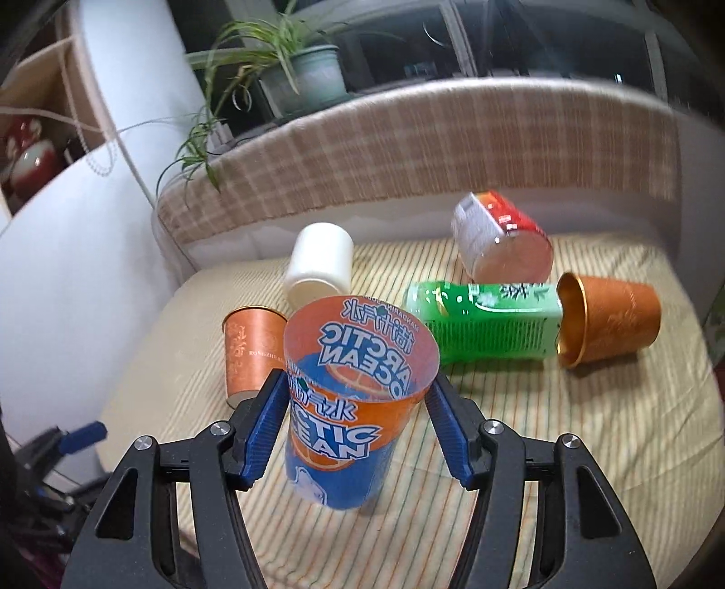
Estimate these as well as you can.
### Next: depth of the surface at x=528, y=346 minus depth of the Arctic Ocean cup seen at x=349, y=407.
Just about 8.3 centimetres.

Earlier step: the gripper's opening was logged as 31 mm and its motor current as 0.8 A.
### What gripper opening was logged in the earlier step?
31 mm

### Estimate how far the point seen at x=485, y=324 lies from the Arctic Ocean cup seen at x=349, y=407 in the physical scene.
About 12.7 centimetres apart.

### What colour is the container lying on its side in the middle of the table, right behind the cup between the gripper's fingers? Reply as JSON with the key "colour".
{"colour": "green"}

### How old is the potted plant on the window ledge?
I can't tell the plant's age from the photo.

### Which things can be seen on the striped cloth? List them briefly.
Cups, a bottle-like green container, a white container, a red-and-clear container

